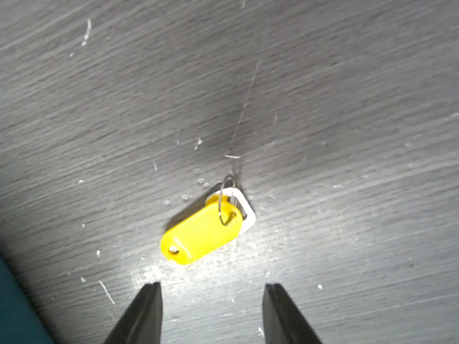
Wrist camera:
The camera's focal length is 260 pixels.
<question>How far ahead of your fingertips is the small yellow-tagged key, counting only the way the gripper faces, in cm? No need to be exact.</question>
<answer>4 cm.</answer>
